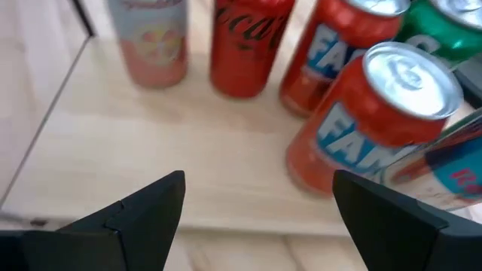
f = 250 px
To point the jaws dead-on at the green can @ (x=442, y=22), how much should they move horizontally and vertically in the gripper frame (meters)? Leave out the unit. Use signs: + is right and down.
0.138, -0.073
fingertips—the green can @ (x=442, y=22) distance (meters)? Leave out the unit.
0.185
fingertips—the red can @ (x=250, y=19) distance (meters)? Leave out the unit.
0.123
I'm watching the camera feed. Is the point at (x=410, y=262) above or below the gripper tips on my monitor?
below
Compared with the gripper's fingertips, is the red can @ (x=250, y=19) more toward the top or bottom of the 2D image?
top
